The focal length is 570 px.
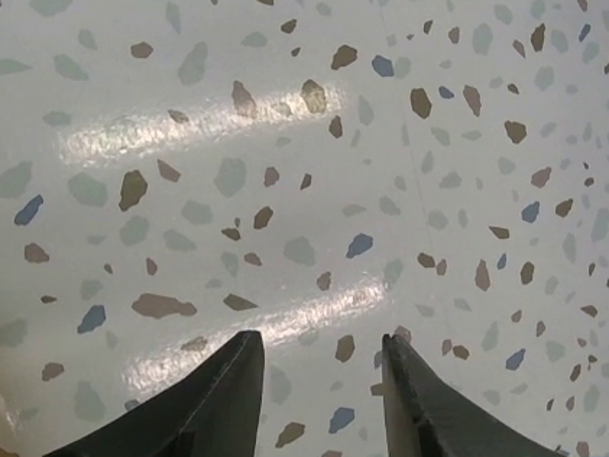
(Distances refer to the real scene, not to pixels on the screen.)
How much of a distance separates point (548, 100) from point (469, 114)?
72 millimetres

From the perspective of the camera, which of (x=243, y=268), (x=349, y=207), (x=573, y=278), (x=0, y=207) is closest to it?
(x=0, y=207)

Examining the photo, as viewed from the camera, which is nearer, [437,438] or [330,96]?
[437,438]

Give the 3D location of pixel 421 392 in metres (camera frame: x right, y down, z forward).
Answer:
(0.021, 0.029, 0.096)

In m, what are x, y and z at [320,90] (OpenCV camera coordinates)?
(0.009, -0.078, 0.321)

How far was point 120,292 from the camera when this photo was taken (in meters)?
0.283

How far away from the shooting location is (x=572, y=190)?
1.296 feet

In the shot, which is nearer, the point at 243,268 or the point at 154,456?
the point at 154,456

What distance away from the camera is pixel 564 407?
39.5 cm

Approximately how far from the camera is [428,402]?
0.092m

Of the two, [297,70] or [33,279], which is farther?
[297,70]

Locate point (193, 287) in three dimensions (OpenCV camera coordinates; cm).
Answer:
(-5.7, 3.0, 29.6)

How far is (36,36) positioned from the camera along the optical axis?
0.884 ft

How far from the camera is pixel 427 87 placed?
0.348m

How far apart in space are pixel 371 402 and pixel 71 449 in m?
0.280

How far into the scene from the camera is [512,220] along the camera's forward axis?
1.229 feet

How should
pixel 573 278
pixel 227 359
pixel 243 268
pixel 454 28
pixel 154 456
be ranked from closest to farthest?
pixel 154 456
pixel 227 359
pixel 243 268
pixel 454 28
pixel 573 278

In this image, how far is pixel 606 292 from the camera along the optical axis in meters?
0.410

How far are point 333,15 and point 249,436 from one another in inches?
10.32

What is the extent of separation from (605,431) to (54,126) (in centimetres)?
42.7

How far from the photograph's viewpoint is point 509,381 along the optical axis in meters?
0.375

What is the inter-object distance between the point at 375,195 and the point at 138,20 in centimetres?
15.6

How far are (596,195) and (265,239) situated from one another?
0.849 feet
